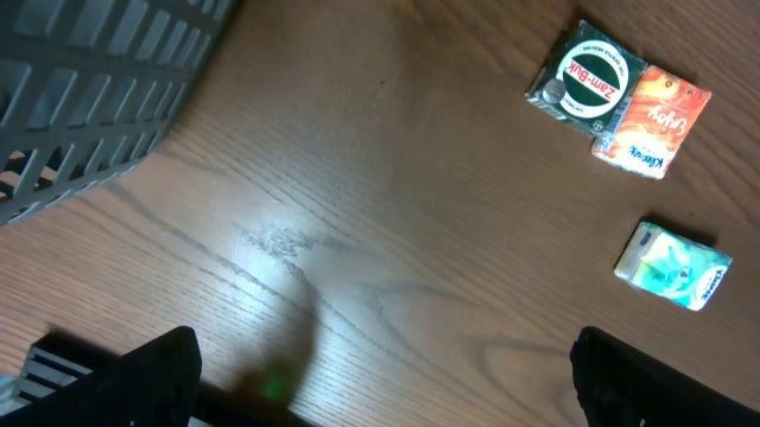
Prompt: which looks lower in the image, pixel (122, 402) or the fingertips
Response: pixel (122, 402)

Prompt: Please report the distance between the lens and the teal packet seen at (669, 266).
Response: approx. 31.8 cm

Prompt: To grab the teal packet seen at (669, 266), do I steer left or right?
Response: right

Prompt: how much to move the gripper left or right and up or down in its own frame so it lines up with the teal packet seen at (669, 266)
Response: right by 23.8 cm, down by 10.6 cm

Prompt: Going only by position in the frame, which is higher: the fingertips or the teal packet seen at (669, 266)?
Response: the teal packet seen at (669, 266)

